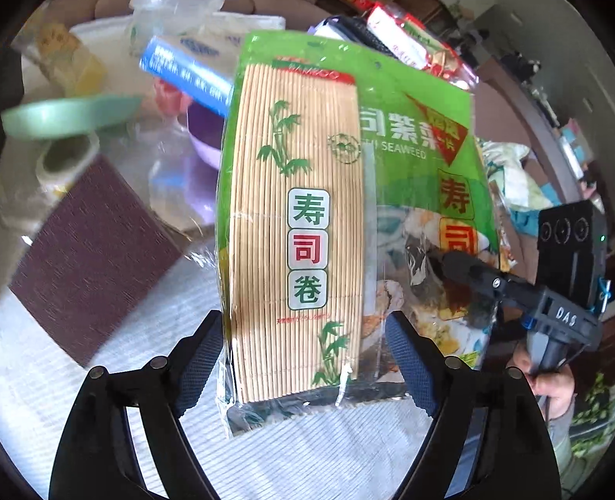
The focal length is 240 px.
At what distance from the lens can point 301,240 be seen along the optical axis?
0.110 metres

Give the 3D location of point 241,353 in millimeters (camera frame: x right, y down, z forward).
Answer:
(-30, 47, 99)

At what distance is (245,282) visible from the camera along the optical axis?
0.333 ft

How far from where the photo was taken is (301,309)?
109mm

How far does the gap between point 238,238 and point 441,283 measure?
131 mm

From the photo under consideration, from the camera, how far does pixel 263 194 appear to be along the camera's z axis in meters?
0.105

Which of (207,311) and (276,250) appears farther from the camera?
(207,311)

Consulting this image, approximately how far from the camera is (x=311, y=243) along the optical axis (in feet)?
0.366

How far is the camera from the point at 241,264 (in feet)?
0.332

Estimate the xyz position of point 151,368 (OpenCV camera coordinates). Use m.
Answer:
(-0.051, 0.039, 0.060)

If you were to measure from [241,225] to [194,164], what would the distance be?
117mm

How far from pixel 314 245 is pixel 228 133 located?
6.8 cm

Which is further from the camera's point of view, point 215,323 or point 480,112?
point 480,112

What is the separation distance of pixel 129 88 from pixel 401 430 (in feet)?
1.568

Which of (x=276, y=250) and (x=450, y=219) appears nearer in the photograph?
(x=276, y=250)

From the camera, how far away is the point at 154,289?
0.134 metres

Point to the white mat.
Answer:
[308, 465]

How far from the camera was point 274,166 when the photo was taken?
4.20 inches
